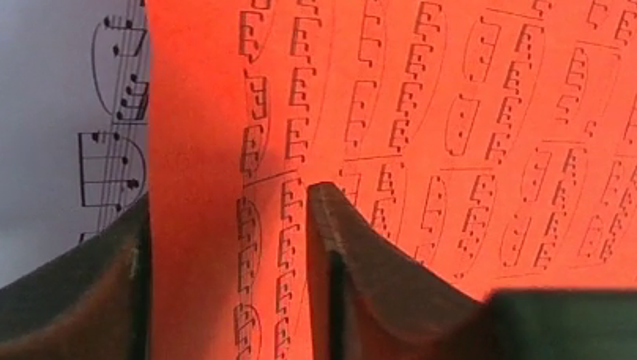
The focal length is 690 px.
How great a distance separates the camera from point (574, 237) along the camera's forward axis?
272 millimetres

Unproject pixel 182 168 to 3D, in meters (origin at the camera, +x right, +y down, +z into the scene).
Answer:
(-0.026, -0.002, 0.128)

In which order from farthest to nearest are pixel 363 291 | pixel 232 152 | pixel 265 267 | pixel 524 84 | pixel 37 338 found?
pixel 524 84, pixel 265 267, pixel 232 152, pixel 363 291, pixel 37 338

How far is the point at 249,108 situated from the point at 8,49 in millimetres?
50

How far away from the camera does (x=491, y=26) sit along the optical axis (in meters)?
0.19

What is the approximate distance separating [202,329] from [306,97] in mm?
55

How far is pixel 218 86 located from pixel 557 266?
0.616ft

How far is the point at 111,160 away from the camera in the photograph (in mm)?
156

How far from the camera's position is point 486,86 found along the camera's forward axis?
0.20 metres

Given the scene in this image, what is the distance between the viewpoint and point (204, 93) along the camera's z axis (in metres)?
0.13

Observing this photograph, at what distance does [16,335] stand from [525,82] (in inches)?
7.12

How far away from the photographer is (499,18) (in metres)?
0.19

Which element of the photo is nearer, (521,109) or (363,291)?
(363,291)

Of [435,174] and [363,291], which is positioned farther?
[435,174]

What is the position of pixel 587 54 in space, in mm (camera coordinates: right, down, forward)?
(88, -41, 226)

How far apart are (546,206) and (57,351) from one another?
211mm

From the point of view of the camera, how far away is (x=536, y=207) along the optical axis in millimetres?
247

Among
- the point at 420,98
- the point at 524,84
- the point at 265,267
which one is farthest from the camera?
the point at 524,84

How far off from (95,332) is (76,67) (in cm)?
7.6

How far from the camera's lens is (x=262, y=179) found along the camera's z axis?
0.489 feet

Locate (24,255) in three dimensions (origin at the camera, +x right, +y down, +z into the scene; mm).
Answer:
(-67, 17, 155)

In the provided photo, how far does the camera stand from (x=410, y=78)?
0.18 metres

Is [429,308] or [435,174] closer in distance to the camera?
[429,308]
